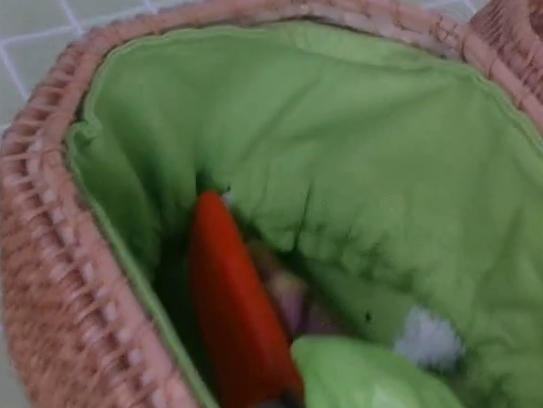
| the spot at (40, 385) camera distance | 330 mm. |
| the spot at (199, 343) range from camera | 380 mm. |
| the spot at (427, 110) → the spot at (371, 309) length | 86 mm. |
